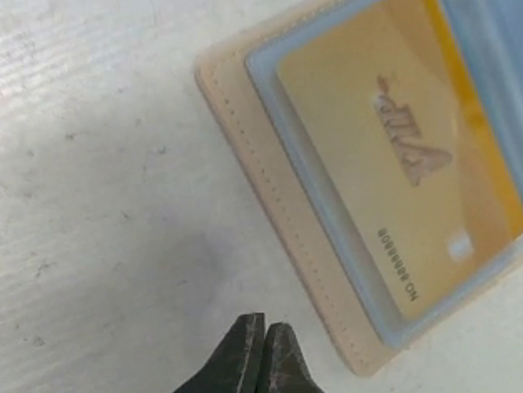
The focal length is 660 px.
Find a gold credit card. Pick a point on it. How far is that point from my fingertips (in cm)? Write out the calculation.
Where the fingertips would meet: at (265, 335), depth ≈ 14.9 cm
Gold credit card: at (381, 92), depth ≈ 18.7 cm
Ahead = object depth - fingertip depth = 18.7 - 14.9 = 3.8 cm
Right of the fingertips ≈ 3.2 cm
Down from the fingertips ≈ -6.5 cm
Straight-line distance = sqrt(ahead^2 + right^2 + down^2) = sqrt(3.8^2 + 3.2^2 + (-6.5)^2) = 8.2 cm
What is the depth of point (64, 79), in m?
0.164
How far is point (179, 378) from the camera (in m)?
0.188
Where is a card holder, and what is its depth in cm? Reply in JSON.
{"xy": [445, 142], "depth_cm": 19.7}
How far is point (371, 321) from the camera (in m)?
0.205
